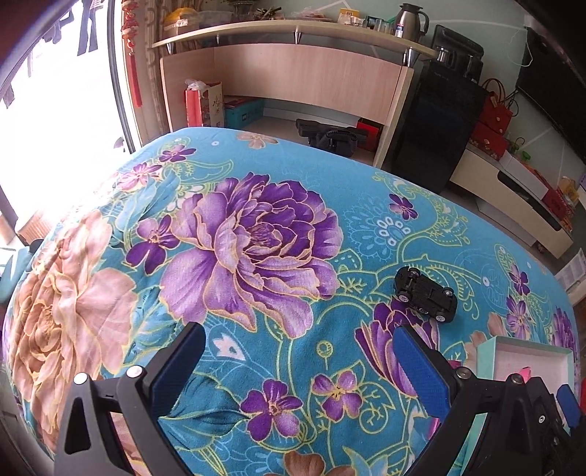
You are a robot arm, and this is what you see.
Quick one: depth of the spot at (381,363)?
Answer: 0.165m.
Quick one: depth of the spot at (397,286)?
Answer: 0.190m.
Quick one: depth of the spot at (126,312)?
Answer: 0.159m.
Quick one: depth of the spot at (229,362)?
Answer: 0.153m.
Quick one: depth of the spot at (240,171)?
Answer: 0.292m.
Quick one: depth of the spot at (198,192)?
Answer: 0.257m.
